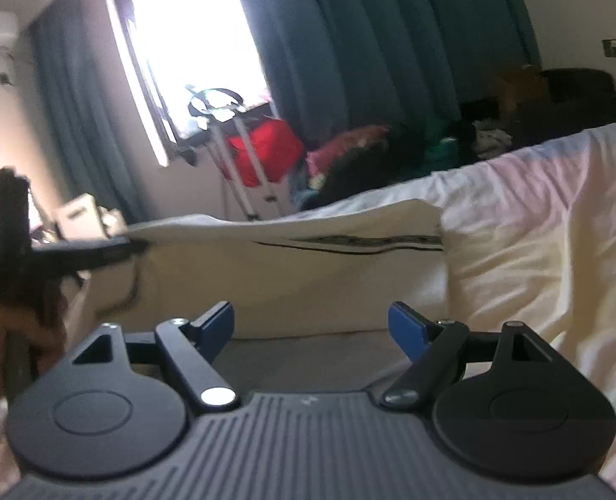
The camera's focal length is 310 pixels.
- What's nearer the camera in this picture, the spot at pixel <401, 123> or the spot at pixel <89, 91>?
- the spot at pixel <401, 123>
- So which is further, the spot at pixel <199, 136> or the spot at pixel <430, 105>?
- the spot at pixel <199, 136>
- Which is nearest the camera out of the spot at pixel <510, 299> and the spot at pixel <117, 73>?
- the spot at pixel <510, 299>
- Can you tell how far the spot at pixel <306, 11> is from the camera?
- 1.36 metres
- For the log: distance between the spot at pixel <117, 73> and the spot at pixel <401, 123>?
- 2.11 metres
